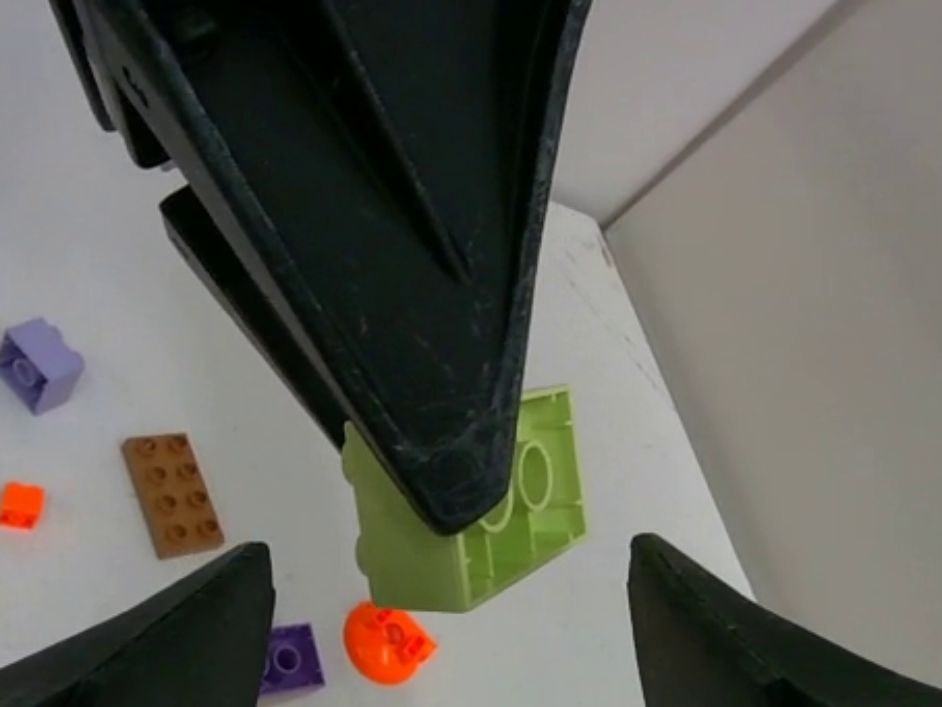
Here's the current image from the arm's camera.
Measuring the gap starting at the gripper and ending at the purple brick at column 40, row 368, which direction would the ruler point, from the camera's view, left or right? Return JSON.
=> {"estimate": "left"}
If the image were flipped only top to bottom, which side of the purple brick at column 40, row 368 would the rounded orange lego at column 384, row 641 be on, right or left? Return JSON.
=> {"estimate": "right"}
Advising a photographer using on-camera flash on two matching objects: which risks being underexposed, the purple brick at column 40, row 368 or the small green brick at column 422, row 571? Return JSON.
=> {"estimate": "the purple brick"}
